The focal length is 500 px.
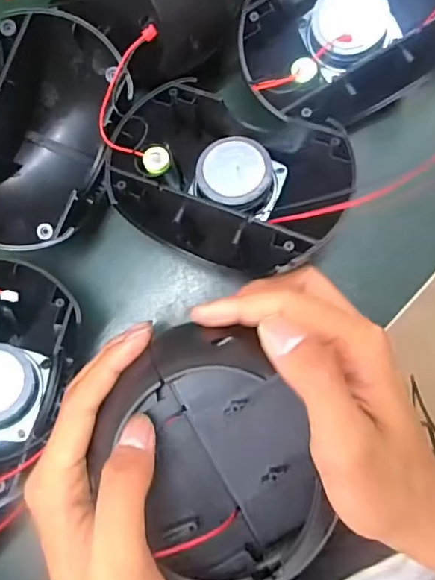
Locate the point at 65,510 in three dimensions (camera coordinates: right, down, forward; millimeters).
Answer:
(-69, 98, 233)

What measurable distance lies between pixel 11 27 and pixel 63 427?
21.6cm

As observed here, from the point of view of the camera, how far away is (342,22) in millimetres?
289

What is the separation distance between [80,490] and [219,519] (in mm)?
68

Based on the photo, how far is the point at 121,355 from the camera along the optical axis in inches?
10.06

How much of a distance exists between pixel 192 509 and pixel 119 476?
5.5 centimetres

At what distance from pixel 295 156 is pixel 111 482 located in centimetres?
20.8

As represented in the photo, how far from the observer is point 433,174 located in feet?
1.109

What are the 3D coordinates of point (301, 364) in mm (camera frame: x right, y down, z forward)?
(34, 29, 213)

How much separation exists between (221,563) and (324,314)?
0.126m

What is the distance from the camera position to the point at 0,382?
0.287 metres

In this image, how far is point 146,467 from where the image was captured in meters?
0.230

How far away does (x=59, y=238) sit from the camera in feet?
0.921

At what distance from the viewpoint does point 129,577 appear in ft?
0.693

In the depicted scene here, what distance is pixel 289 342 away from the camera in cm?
21.8

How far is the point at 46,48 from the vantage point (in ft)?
1.028

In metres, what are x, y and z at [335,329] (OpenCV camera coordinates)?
(0.054, 0.017, 0.238)

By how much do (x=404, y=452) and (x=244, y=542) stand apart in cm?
8.8

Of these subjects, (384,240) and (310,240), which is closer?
(310,240)
